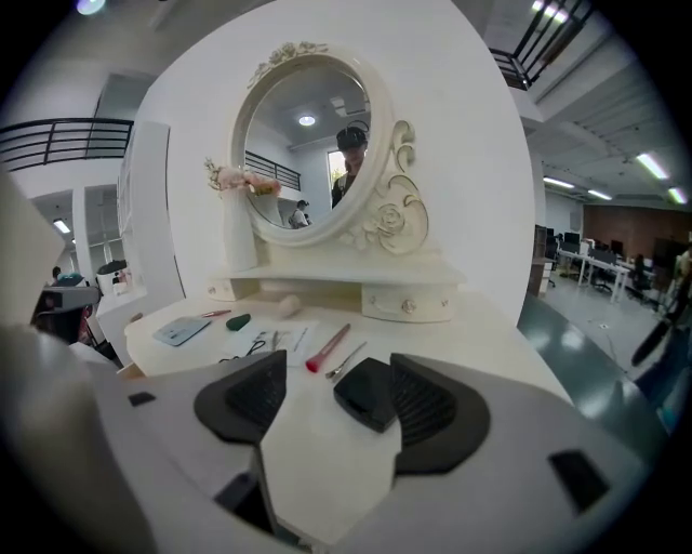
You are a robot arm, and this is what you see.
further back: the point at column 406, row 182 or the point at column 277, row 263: The point at column 277, row 263
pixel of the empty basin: Can't see any empty basin
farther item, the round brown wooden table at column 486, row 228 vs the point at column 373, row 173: Not in frame
